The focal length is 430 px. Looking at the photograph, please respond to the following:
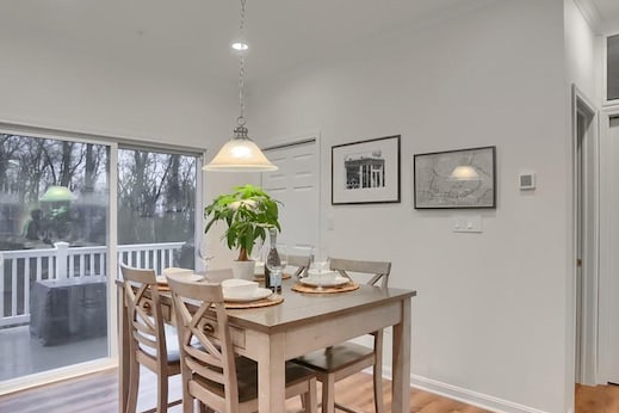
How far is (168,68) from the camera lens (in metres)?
4.12

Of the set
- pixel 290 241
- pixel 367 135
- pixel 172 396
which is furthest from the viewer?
pixel 290 241

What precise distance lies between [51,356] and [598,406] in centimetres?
408

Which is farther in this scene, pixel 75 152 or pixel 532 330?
pixel 75 152

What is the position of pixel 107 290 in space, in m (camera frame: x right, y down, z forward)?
(-1.74, 0.73, 3.86)

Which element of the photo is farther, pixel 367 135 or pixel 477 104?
pixel 367 135

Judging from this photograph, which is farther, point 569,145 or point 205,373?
point 569,145

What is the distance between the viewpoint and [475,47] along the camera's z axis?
9.56 feet

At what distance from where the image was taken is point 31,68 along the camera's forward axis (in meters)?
3.43

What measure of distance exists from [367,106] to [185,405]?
2.58 m

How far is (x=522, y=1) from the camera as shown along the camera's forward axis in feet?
8.77

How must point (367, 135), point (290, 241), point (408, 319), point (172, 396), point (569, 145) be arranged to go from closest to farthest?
point (408, 319) < point (569, 145) < point (172, 396) < point (367, 135) < point (290, 241)

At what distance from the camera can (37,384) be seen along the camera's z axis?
11.1ft

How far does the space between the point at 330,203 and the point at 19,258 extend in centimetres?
247

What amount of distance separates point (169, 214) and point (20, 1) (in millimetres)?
1998

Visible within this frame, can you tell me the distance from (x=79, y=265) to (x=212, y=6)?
2.34 meters

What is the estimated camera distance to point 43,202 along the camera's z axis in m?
3.53

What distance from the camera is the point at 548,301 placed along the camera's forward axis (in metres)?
2.53

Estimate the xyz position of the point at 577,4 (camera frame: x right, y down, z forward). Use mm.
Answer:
(1715, -1290, 2706)

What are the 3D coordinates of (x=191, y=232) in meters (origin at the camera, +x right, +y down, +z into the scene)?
(-1.19, 0.26, 4.45)

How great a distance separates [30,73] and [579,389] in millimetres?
4719

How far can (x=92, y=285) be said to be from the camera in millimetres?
3796

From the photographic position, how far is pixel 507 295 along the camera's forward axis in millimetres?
2716
